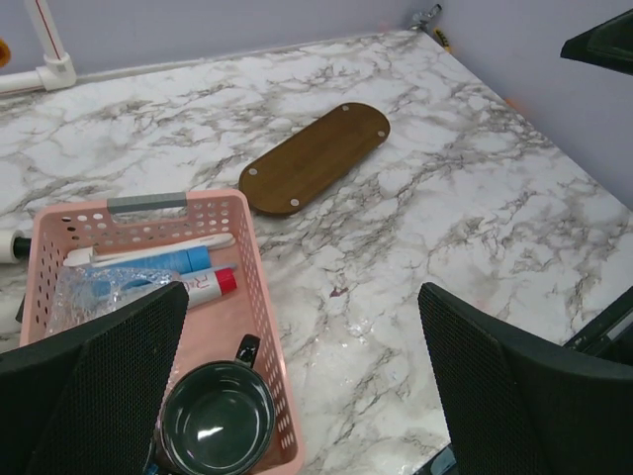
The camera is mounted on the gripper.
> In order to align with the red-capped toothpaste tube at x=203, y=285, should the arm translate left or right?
Left
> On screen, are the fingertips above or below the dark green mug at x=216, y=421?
Above
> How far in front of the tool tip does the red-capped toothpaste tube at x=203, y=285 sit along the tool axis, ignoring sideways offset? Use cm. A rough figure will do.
Roughly 16 cm
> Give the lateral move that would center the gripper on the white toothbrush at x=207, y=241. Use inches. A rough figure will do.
Left 5 in
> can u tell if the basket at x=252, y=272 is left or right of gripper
Left
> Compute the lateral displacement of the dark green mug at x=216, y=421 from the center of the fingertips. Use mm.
Left 78 mm
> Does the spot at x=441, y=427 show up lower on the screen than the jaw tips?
Yes
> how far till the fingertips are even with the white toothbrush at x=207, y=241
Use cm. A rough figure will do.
Roughly 22 cm
